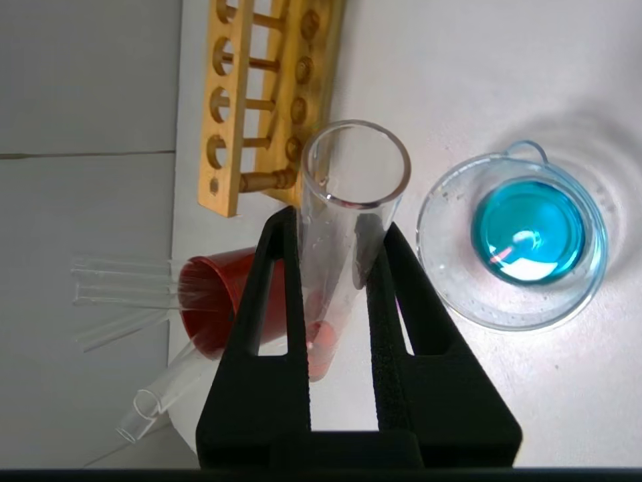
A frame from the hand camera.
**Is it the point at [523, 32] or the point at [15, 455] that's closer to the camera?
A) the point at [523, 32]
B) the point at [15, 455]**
A) the point at [523, 32]

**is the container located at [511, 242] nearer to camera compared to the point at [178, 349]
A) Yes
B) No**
A) Yes

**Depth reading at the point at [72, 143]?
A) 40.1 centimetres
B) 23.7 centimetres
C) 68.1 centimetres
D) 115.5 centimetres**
A) 40.1 centimetres

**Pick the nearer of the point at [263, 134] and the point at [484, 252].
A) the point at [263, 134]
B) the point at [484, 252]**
B) the point at [484, 252]

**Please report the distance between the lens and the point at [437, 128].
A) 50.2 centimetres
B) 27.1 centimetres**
B) 27.1 centimetres

